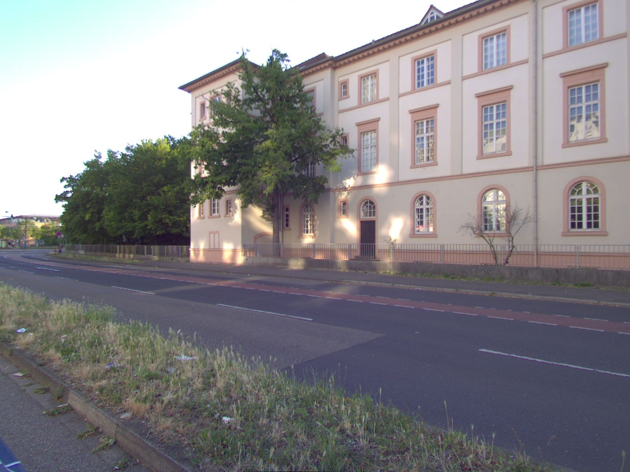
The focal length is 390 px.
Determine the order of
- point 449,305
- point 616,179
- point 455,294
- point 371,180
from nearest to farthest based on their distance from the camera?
1. point 449,305
2. point 455,294
3. point 616,179
4. point 371,180

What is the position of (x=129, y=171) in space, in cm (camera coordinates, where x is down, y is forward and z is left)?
(-591, 3600, 1749)

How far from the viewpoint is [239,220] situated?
2509cm

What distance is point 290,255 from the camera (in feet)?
89.6

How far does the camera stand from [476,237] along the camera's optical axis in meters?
19.9

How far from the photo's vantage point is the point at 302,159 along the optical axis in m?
23.1

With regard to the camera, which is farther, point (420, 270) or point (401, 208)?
point (401, 208)

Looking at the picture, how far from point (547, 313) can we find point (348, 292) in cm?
567

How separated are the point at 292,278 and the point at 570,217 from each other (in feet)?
40.6

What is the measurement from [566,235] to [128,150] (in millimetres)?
33385

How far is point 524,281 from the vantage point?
48.5 feet

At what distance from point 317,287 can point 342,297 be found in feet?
12.1

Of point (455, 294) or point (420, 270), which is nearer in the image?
point (455, 294)

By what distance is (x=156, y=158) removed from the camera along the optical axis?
3417 cm

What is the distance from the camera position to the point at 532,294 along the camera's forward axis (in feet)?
39.4

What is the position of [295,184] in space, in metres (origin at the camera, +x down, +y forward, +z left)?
(-2.97, 23.24, 1.19)

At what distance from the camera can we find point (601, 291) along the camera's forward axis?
1257cm

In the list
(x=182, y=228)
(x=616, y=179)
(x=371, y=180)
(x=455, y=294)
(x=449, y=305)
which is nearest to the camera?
(x=449, y=305)

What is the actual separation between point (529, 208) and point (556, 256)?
2354 millimetres

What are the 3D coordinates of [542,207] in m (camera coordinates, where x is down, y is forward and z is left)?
(-1.22, 18.21, -10.13)

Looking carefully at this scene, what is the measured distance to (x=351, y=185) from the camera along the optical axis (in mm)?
24783

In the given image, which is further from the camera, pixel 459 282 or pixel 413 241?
pixel 413 241

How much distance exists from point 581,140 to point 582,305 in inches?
400
